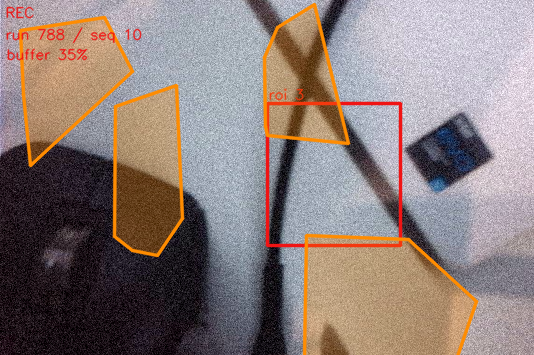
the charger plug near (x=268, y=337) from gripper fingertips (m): 0.02
